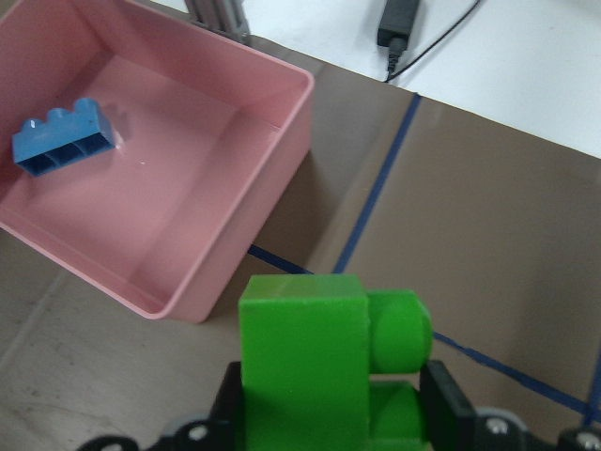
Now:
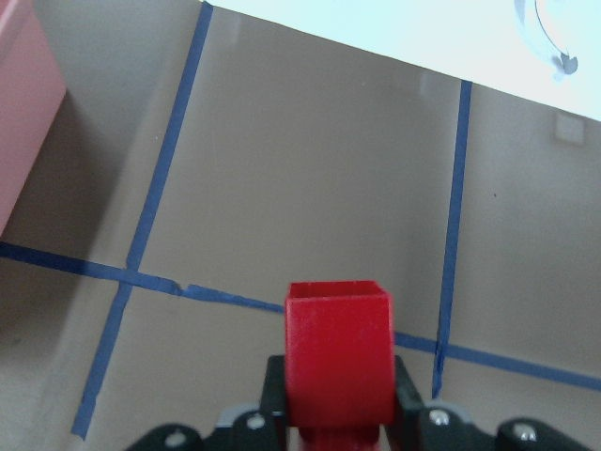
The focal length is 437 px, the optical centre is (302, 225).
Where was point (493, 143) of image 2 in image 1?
out of view
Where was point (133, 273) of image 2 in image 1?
hidden
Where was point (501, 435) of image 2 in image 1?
on the gripper
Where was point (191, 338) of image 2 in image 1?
hidden
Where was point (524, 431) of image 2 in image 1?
on the gripper
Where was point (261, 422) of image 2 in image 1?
on the gripper
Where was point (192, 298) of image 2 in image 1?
hidden
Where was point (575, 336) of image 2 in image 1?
out of view
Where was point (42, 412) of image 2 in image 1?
hidden
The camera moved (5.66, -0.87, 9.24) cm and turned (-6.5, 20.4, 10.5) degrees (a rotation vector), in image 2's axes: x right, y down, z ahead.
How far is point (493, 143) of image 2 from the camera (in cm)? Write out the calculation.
Same point in image 1: out of view, so can't triangulate
Depth by eye ≈ 38.8 cm
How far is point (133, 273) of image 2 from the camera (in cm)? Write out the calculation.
Same point in image 1: hidden, so can't triangulate
Depth by eye ≈ 30.9 cm
